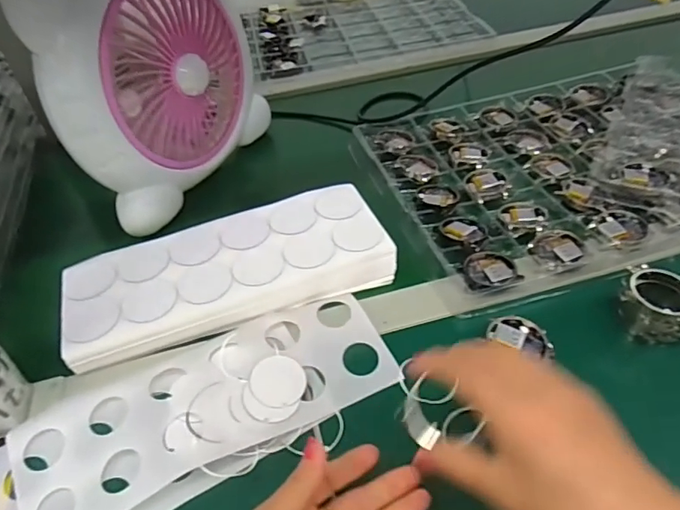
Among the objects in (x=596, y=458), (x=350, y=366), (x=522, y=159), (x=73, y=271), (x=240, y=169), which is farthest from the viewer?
(x=240, y=169)

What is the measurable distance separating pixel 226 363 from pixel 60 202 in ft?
1.46

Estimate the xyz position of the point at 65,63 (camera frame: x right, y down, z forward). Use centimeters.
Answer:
(-23.2, -16.2, 42.4)

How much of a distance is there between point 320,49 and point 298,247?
1.530ft

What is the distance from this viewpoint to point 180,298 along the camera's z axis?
41.4cm

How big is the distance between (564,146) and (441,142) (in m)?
0.14

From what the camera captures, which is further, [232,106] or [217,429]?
[232,106]

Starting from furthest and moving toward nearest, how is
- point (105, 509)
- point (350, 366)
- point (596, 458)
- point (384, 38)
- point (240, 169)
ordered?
point (384, 38) → point (240, 169) → point (350, 366) → point (105, 509) → point (596, 458)

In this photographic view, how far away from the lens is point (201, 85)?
19.79 inches

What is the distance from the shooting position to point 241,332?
40.5cm

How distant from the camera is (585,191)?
20.07 inches

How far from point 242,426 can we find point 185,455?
4.0cm

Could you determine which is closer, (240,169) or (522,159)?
(522,159)

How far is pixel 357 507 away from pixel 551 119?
1.672 feet

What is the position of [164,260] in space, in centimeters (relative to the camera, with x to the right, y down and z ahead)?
(-15.4, 0.5, 44.2)

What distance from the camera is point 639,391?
48.8 centimetres

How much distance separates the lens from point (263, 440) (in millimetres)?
346

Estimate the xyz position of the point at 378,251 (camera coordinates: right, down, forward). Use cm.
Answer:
(3.4, -0.3, 44.1)

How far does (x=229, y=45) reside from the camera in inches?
21.86

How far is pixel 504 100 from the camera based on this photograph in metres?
0.65

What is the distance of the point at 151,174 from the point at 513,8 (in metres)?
0.94

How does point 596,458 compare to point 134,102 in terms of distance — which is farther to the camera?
point 134,102

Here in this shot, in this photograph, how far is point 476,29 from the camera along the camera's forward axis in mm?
807
